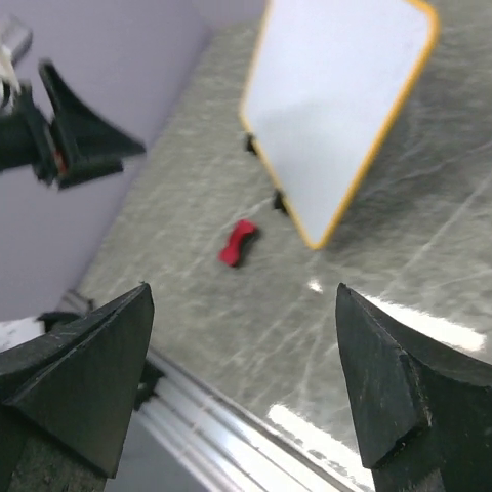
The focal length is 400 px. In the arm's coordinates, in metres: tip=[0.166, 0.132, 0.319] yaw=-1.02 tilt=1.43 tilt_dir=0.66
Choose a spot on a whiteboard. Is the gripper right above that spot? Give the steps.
Whiteboard: at (336, 66)
Where the gripper would land: (460, 399)
Gap right in the image ≈ -0.019 m
Gap up in the image ≈ 0.336 m
Image right, in the arm's axes = (cos(yaw), sin(yaw)) = (cos(-1.02), sin(-1.02)) = (0.523, -0.852)
Image up, in the arm's axes = (-sin(yaw), cos(yaw)) = (0.852, 0.523)
Move = gap right × image right + gap up × image up = -0.019 × (0.523, -0.852) + 0.336 × (0.852, 0.523) = (0.276, 0.192) m
New position = tip + move = (0.166, 0.132) + (0.276, 0.192) = (0.442, 0.324) m
Length of the move = √(0.276² + 0.192²) = 0.336 m
Lined up (within 0.02 m)? 0.336 ≥ 0.02, so no
